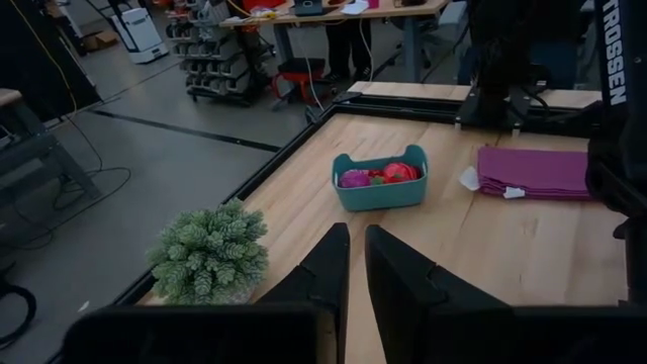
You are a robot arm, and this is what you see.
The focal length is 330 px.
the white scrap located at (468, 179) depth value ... 0.53 m
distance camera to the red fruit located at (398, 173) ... 0.53 m
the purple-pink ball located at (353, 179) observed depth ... 0.54 m
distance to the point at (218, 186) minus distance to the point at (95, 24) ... -2.59 m
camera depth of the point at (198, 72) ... 3.25 m
